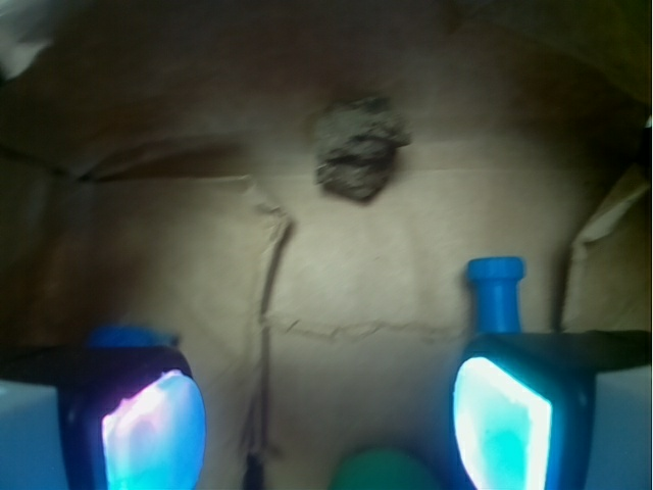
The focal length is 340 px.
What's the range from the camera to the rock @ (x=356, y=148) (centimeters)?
It's roughly 11.0 centimeters from the lens.

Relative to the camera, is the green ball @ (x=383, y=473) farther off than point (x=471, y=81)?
No

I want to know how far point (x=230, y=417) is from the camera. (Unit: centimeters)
Somewhere near 12.6 centimeters.

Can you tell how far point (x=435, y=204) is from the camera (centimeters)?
It's roughly 12.8 centimeters from the lens.

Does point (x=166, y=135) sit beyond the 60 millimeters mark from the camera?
Yes

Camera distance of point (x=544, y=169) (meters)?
Maybe 0.124 meters.

